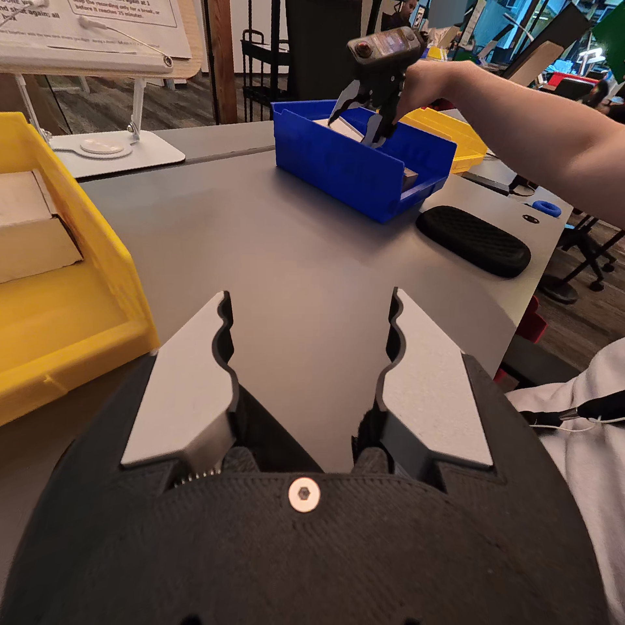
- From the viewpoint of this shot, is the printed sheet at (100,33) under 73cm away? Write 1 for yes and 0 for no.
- 1
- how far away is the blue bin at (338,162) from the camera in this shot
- It's 43.8cm away.
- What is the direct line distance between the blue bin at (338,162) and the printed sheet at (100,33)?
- Roughly 34.3cm.
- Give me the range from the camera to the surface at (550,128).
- Approximately 33.3cm.
